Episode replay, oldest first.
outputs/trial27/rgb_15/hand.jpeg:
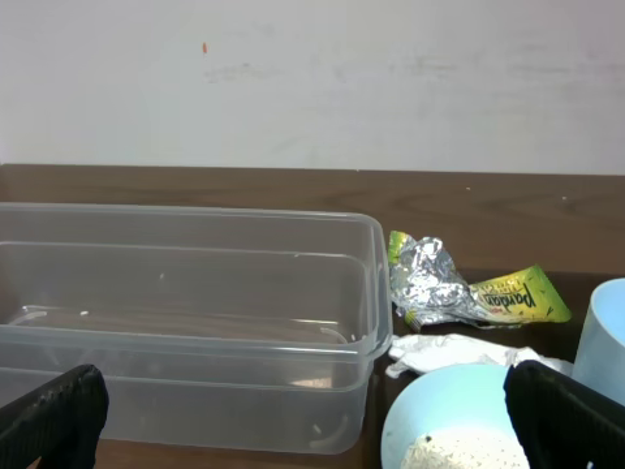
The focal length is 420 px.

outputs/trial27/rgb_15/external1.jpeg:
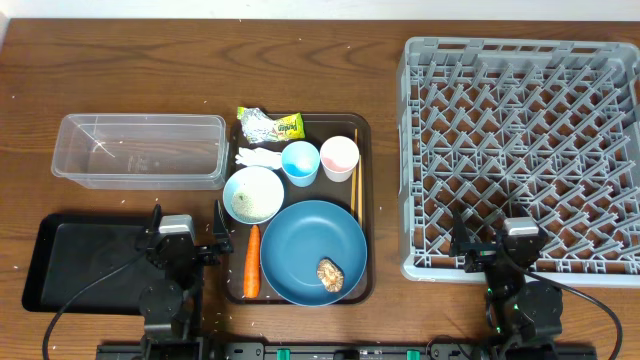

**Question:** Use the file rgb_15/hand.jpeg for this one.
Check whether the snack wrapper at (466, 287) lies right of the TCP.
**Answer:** Yes.

